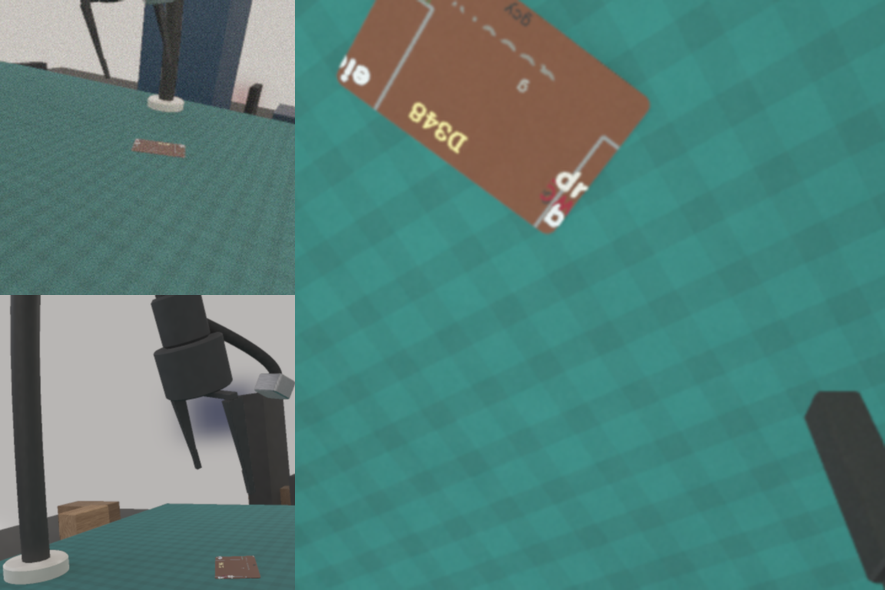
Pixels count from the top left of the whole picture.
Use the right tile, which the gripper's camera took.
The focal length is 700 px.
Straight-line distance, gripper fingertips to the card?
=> I estimate 13 centimeters.
